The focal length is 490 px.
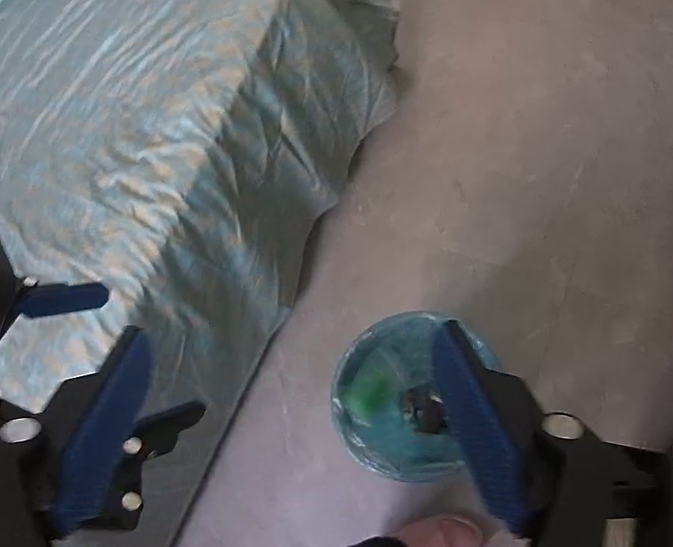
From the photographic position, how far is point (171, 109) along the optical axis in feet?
2.314

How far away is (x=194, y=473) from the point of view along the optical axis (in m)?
0.881

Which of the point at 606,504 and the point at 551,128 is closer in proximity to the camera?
the point at 606,504

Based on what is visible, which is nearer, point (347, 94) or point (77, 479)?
point (77, 479)

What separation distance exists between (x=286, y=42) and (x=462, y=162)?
428 mm

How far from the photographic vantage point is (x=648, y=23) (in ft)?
2.867

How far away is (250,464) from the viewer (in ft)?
3.086

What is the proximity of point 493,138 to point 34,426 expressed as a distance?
3.252 feet

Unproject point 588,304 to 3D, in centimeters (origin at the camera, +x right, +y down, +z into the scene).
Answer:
(45.6, 6.8, 79.8)

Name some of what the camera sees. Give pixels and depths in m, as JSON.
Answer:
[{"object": "bin", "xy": [403, 415], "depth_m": 0.784}]

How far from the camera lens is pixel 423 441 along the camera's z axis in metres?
0.741

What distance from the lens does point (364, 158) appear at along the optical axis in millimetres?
1020

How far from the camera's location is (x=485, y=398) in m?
0.094

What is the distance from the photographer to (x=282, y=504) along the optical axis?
903mm

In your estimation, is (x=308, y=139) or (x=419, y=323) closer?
(x=419, y=323)

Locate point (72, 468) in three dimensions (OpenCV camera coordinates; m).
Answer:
(-0.045, 0.036, 0.072)

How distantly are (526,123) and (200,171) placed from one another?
2.180 feet

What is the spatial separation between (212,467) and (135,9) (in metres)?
0.991
